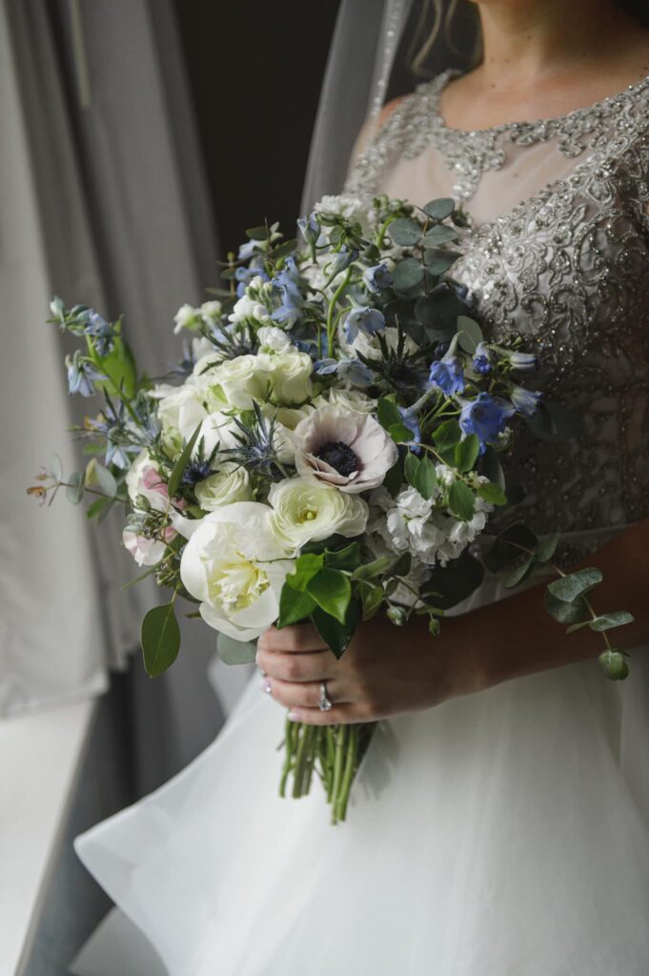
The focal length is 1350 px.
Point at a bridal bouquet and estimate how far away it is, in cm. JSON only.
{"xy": [317, 451], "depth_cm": 95.7}
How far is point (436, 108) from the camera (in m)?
1.33
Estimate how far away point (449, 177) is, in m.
1.25
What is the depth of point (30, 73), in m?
1.42
